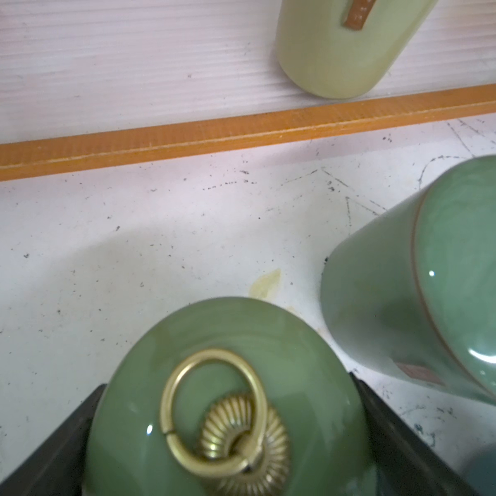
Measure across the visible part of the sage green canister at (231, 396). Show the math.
Real span ~ 7.2 cm
Edges: (102, 396), (359, 396)
Apparent span = 359 - 102 = 257 px
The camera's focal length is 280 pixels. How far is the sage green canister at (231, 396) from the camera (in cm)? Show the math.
Depth = focal length * real span / apparent span = 280 * 7.2 / 257 = 7.8 cm
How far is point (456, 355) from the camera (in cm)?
8.0
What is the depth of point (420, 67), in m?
0.21
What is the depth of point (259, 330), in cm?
8.2
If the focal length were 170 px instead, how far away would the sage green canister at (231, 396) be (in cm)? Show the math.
Depth = focal length * real span / apparent span = 170 * 7.2 / 257 = 4.8 cm
